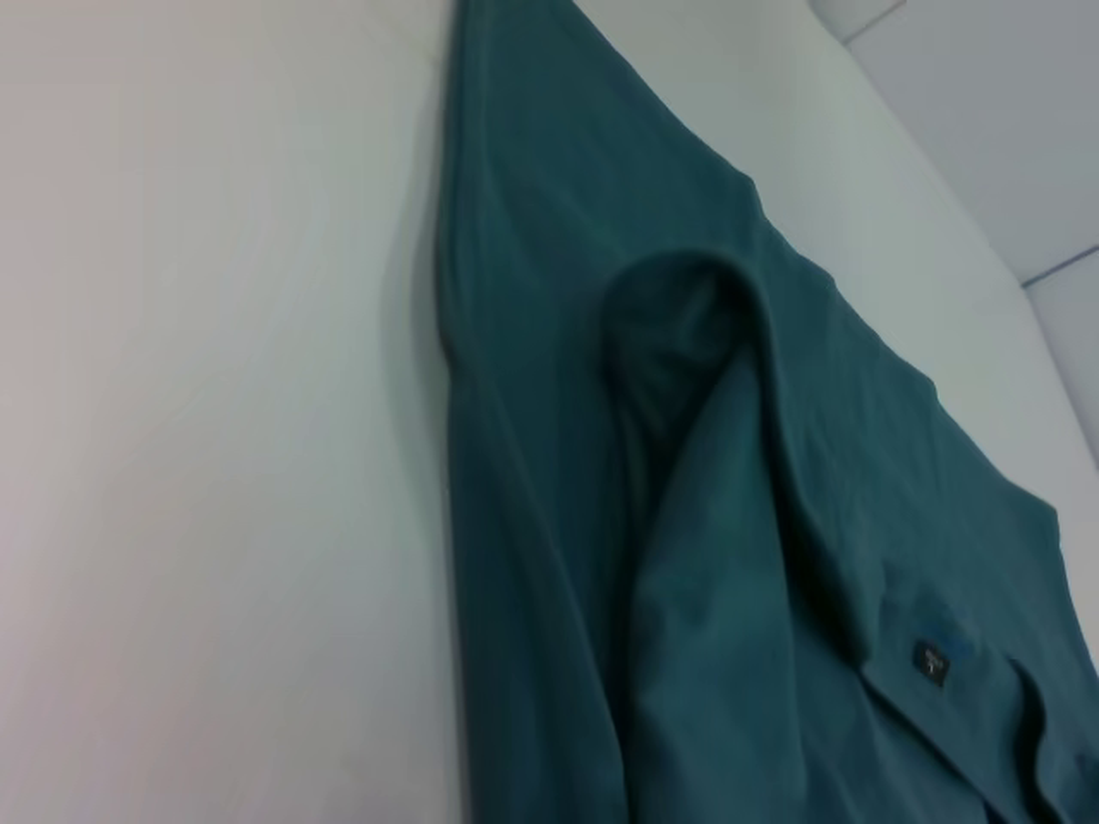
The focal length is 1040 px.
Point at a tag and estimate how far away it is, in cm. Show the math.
Location: (929, 660)
Edge pixels: (916, 647), (945, 676)
Span in the image = √((945 − 916)² + (676 − 647)²) = 41 px
Actual span ≈ 1.5 cm
Depth = focal length × actual span ÷ span in the image = 1040 × 1.5 ÷ 41 = 38.0 cm
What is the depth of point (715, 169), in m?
0.491
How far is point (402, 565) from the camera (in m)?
0.220
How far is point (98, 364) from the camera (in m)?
0.184
